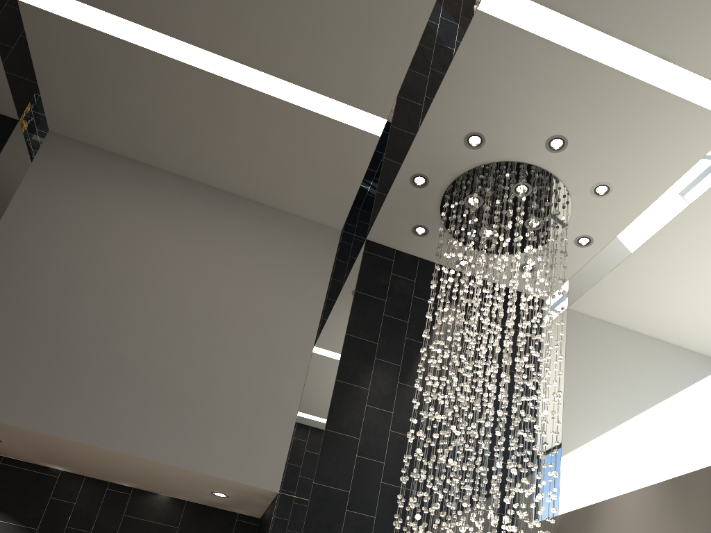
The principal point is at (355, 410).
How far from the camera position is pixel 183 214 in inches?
249

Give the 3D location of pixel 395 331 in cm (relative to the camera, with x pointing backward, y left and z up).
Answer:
(-656, -44, 86)

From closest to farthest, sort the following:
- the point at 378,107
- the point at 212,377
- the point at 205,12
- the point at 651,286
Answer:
the point at 205,12, the point at 378,107, the point at 212,377, the point at 651,286

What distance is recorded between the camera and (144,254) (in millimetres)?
6048

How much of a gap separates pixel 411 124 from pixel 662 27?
2.02 meters

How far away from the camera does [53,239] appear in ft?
19.1

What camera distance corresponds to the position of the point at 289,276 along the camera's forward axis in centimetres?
643

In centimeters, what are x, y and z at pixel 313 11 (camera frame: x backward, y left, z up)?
(-461, 32, 308)

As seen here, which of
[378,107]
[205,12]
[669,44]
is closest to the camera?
[669,44]

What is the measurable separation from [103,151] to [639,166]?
5324 mm

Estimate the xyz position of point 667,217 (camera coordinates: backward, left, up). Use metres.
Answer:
(-5.82, -3.03, 1.87)

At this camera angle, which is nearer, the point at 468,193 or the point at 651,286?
the point at 468,193

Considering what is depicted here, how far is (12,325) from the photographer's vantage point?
214 inches

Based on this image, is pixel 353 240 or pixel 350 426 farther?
pixel 353 240

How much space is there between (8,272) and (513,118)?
4.78 metres

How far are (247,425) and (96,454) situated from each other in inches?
54.8

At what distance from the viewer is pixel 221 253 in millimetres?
6294

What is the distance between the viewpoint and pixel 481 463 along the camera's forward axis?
6279mm

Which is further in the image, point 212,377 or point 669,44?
point 212,377

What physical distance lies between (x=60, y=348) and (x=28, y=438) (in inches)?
34.1

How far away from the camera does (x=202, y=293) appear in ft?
19.9

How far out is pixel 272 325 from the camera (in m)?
6.17

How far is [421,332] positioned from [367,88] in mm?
2506
